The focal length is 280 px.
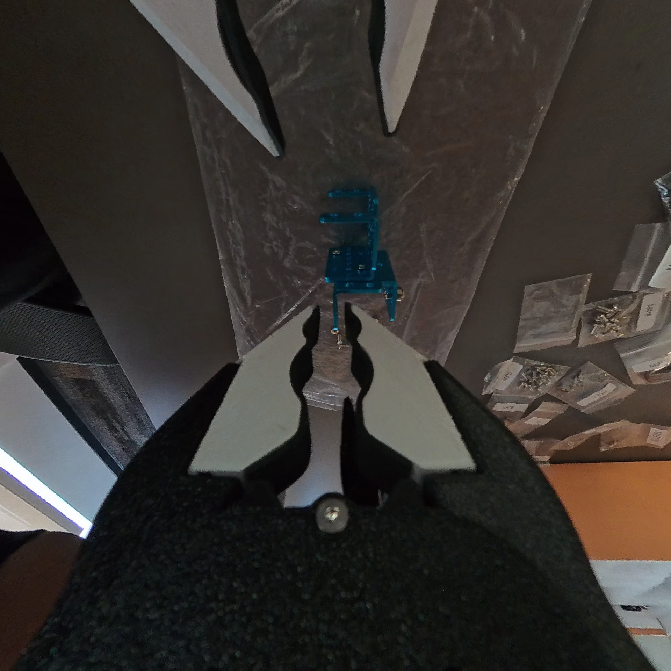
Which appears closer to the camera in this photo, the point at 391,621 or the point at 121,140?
the point at 391,621

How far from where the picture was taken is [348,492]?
355 mm

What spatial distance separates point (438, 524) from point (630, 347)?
25.5 cm

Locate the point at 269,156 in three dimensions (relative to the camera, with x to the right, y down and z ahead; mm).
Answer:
(-36, -98, 154)

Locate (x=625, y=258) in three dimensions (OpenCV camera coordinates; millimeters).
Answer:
(179, -48, 173)

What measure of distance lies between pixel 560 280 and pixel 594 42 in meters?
0.116

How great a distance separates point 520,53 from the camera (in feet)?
0.408

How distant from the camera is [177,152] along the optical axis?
0.156 m

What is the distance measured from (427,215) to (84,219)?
218 millimetres

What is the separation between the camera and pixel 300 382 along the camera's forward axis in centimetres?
10.4

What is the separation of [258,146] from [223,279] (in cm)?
8.8

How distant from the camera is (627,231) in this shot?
6.47 inches

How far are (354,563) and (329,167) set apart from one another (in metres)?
0.170

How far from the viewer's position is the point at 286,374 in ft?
0.294

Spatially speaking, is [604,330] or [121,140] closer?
[121,140]

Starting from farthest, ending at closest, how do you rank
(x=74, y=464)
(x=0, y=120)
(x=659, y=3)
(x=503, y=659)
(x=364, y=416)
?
(x=74, y=464) > (x=0, y=120) > (x=659, y=3) > (x=364, y=416) > (x=503, y=659)

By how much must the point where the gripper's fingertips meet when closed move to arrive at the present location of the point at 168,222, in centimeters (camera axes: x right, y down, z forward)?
(-10.6, -5.7, 2.7)

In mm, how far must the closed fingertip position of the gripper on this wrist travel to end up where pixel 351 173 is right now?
76

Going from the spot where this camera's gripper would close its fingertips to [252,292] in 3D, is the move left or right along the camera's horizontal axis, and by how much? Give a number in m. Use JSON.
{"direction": "left", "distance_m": 0.060}

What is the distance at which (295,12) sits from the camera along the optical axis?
0.398 feet

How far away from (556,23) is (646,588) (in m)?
0.553

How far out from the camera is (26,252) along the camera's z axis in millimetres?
188

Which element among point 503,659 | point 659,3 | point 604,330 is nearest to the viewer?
point 503,659

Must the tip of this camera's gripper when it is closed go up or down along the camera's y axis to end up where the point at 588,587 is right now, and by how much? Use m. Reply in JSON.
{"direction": "down", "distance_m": 0.056}

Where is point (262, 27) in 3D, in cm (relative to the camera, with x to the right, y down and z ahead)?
(-3.2, -13.6, 12.4)

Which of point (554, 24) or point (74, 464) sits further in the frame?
point (74, 464)

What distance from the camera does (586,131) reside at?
13.9 centimetres
